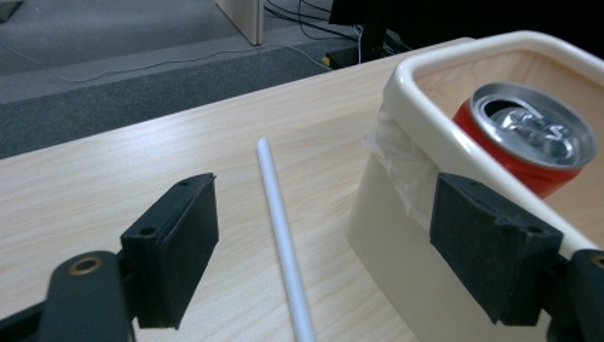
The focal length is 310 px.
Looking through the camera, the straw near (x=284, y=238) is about 250 millimetres away.
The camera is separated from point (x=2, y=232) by 234 millimetres.
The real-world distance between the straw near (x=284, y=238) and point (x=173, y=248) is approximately 185 millimetres.
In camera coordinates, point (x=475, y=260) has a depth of 81 millimetres.
